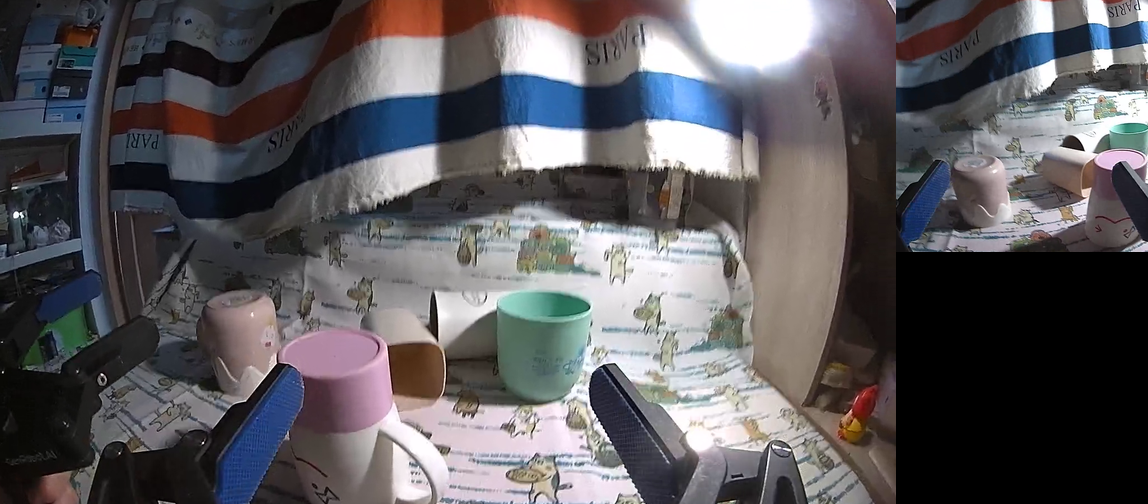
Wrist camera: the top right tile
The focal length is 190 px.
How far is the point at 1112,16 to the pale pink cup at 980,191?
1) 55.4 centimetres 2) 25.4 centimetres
1) 55.4 centimetres
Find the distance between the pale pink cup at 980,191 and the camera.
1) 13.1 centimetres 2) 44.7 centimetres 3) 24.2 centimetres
3) 24.2 centimetres
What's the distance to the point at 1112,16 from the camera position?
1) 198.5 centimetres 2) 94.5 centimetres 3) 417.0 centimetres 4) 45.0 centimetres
4) 45.0 centimetres
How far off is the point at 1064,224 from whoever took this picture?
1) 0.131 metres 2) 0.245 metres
2) 0.245 metres
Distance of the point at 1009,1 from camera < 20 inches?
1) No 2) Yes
2) Yes
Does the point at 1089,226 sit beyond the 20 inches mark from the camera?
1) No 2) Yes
1) No
